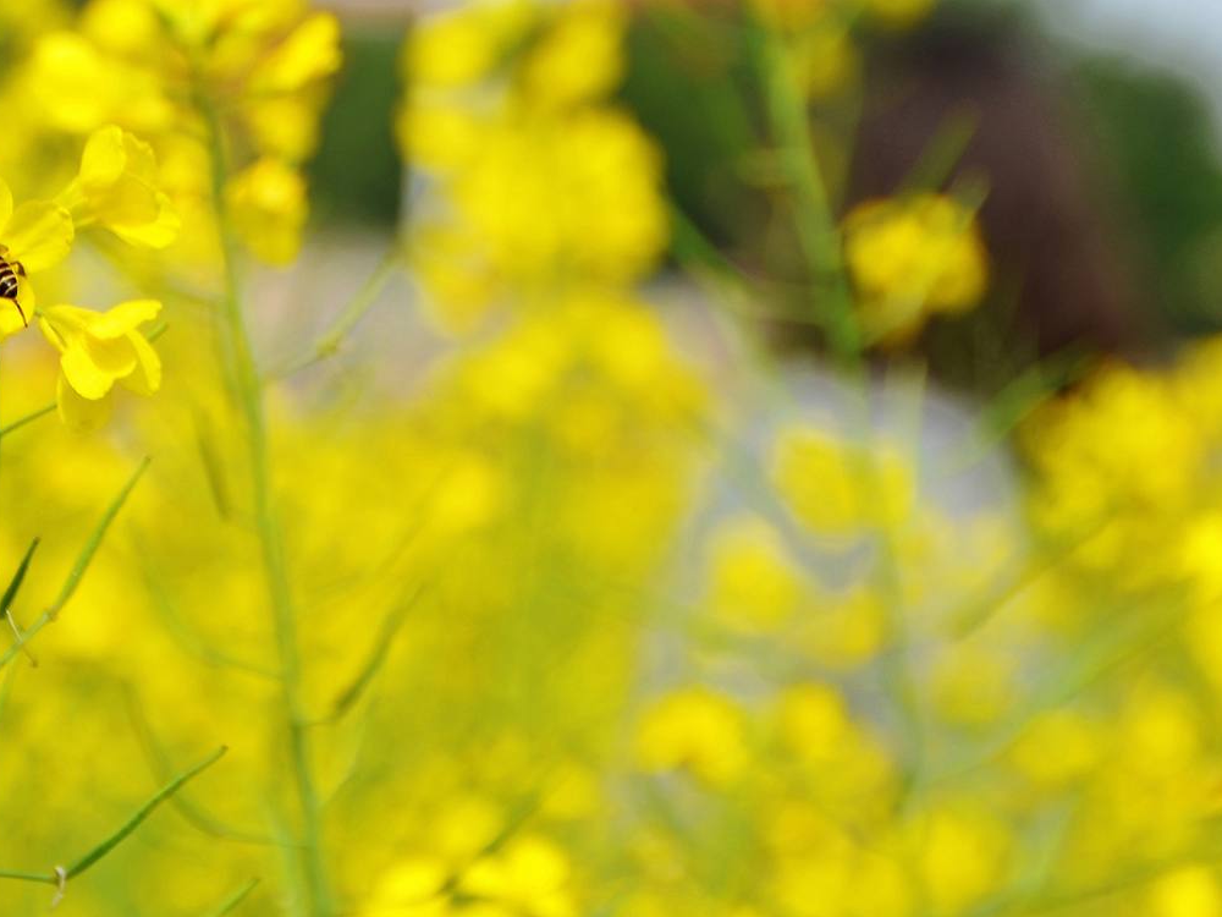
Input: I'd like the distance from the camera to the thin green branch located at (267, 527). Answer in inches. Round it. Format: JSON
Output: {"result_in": 19}
